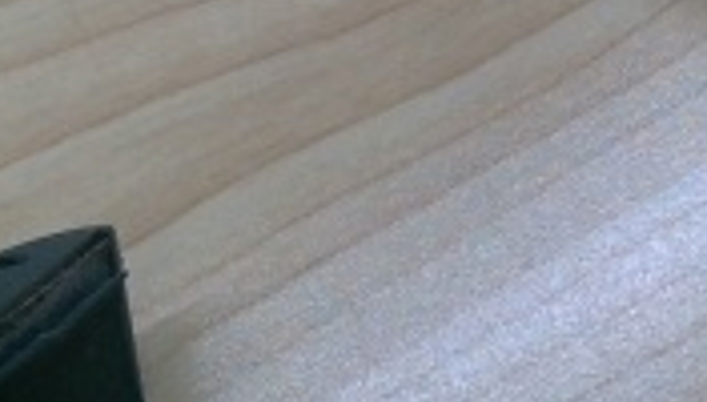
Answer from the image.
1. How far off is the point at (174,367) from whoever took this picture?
approximately 0.103 m
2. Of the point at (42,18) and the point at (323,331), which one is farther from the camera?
the point at (42,18)
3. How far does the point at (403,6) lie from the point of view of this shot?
approximately 0.123 m
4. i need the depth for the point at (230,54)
approximately 0.123 m
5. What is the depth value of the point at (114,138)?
approximately 0.119 m
